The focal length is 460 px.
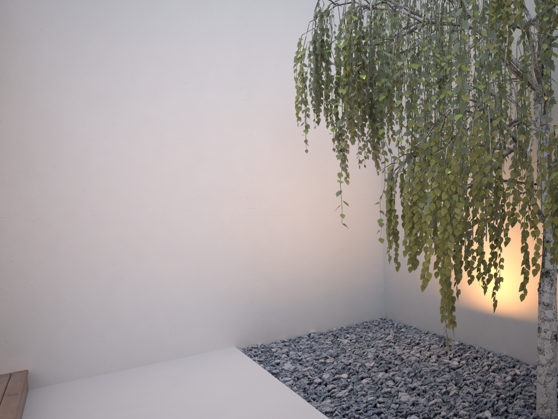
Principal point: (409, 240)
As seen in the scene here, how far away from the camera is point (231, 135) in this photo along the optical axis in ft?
12.0

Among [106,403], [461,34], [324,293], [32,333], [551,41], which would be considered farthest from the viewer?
[324,293]

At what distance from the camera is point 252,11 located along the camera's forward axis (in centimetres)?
372

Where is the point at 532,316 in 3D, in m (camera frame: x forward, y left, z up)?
(3.14, -0.86, -0.52)

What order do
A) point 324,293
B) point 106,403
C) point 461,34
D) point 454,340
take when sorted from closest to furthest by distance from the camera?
point 461,34
point 106,403
point 454,340
point 324,293

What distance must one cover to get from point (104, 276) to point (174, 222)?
0.58 m

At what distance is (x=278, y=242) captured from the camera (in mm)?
3939

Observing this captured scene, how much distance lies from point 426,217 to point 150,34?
3.10m

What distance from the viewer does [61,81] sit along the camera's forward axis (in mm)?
3015

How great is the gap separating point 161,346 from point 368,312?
5.98ft

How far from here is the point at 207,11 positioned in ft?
11.5

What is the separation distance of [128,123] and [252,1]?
1.39m

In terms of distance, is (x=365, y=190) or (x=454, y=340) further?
(x=365, y=190)

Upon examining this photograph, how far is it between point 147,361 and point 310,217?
1.67m

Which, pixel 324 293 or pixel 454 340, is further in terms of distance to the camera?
pixel 324 293

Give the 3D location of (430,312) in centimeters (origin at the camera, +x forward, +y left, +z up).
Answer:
(404, -21, -64)

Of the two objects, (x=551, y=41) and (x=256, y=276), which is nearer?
(x=551, y=41)

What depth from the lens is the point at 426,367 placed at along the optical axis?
320cm

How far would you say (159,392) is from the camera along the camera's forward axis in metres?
2.86

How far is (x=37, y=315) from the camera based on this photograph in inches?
118

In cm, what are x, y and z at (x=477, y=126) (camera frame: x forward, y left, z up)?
(138, -20, 34)

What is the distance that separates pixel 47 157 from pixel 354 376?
2.48m

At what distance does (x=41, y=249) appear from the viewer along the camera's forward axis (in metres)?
2.99
